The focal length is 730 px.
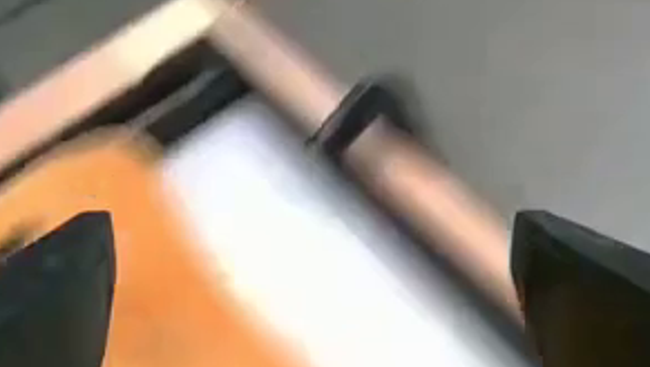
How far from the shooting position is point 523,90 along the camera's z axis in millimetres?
1657

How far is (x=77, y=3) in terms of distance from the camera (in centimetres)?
253.1

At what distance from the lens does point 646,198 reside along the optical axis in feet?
4.575

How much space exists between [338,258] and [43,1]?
2.551 m

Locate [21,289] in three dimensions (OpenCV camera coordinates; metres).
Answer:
(-0.033, 0.011, 0.077)

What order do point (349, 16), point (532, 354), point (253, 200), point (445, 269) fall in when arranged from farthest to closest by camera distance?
point (349, 16) → point (253, 200) → point (445, 269) → point (532, 354)

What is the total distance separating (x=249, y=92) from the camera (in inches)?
20.60

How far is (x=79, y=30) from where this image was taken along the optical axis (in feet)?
7.815

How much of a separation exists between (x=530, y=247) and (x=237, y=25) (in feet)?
1.644

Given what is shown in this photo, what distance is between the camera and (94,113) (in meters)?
0.569

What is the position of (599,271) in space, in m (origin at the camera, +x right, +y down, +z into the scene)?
(0.031, 0.010, 0.088)

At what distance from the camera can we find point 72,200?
0.352 meters

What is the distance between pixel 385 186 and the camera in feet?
1.402

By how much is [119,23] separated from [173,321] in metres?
2.154

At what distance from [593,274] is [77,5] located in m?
2.681

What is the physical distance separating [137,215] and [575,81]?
144.0cm

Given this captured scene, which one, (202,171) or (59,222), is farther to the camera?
(202,171)

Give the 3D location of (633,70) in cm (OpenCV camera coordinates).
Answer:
(65.7, -24.6, 160.8)

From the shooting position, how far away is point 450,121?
165.4 centimetres

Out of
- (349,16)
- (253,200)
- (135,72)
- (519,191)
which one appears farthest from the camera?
(349,16)

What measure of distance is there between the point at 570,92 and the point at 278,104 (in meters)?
1.250

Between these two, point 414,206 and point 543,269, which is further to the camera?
point 414,206
